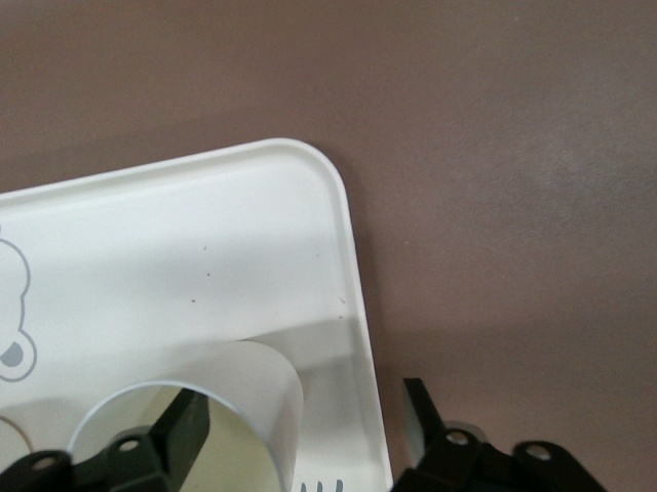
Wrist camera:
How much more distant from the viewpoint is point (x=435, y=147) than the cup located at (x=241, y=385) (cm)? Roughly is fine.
4cm
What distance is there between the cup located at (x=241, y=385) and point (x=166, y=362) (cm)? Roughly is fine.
9cm
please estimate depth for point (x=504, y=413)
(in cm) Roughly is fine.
20cm
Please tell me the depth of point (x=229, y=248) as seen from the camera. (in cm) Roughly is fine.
21cm
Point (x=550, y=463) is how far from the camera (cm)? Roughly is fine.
10cm
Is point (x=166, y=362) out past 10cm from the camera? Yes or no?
yes
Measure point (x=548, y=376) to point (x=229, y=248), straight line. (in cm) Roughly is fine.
17cm
